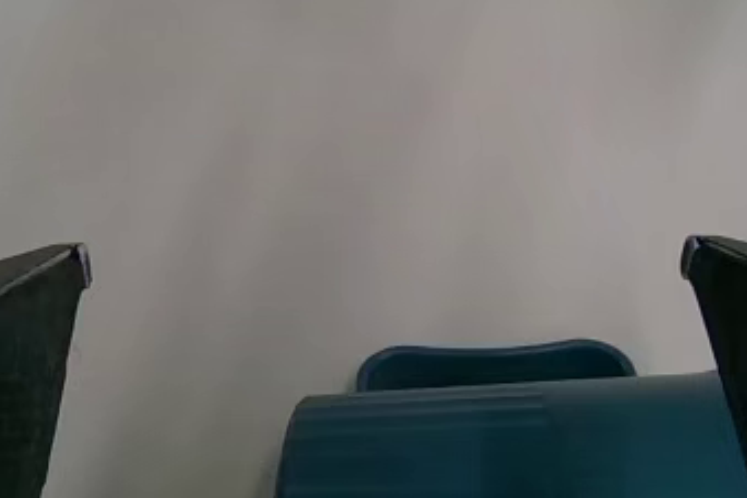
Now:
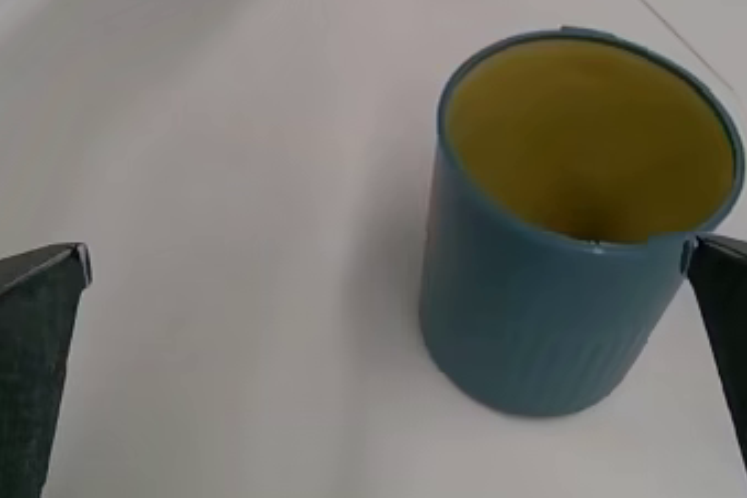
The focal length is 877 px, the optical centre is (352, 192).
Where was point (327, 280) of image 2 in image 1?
[480, 149]
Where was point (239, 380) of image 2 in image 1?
[387, 249]
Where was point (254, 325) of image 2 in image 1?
[403, 193]
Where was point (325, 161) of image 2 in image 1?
[480, 21]
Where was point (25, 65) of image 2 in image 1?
out of view
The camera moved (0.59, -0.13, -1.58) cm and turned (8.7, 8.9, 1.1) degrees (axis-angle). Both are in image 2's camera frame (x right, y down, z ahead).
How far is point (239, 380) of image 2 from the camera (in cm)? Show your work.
Same point in image 1: (387, 249)
Lens distortion: small
Without the rotation = (387, 249) rotated by (-8.7, -8.9, -1.1) degrees = (252, 387)
Shift in x = 252 - 239 = 13 px
Pixels from centre = 252 - 352 = -100 px
Depth = (focal length · move right - pixels from centre · move ahead) / shift = (877 · 0.59 - (-100) · (-1.58)) / 13 = (517.43 - 158) / 13 = 359.43 / 13 = 27.6 cm
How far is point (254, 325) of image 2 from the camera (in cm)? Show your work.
Same point in image 1: (403, 193)
Lens distortion: small
Without the rotation = (403, 193) rotated by (-8.7, -8.9, -1.1) degrees = (267, 328)
Shift in x = 267 - 254 = 13 px
Pixels from centre = 267 - 352 = -85 px
Depth = (focal length · move right - pixels from centre · move ahead) / shift = (877 · 0.59 - (-85) · (-1.58)) / 13 = (517.43 - 134.3) / 13 = 383.13 / 13 = 29.5 cm
